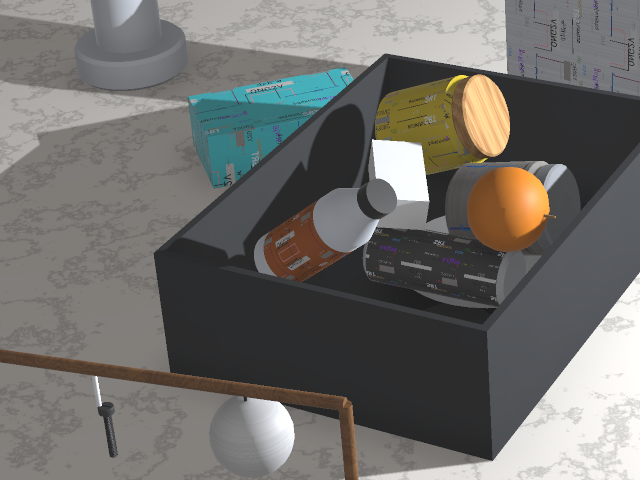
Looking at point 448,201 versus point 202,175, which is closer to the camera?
point 448,201

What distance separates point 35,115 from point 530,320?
30.14 inches

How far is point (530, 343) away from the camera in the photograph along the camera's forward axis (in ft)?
5.184

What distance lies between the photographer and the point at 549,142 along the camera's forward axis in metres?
1.873

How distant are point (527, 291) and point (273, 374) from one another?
0.738 ft

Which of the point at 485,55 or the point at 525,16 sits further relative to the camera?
the point at 485,55

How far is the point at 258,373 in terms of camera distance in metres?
1.643

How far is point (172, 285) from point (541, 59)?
0.542 m

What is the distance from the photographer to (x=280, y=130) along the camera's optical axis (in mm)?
1960

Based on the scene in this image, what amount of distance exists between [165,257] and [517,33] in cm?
54.3

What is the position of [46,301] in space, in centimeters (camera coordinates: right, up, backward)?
(-24.7, -5.5, -181.5)

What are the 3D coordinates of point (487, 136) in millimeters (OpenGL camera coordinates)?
(149, 92, -1790)

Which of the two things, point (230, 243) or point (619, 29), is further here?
point (619, 29)

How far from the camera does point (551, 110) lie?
6.084 ft

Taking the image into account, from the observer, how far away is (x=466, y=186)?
1759mm

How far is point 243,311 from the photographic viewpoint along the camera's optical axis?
1617 mm

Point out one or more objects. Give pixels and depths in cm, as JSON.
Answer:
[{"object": "can", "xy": [442, 264], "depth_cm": 169.8}, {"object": "bolt", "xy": [107, 413], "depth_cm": 136.5}]

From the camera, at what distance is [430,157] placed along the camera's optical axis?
1802mm
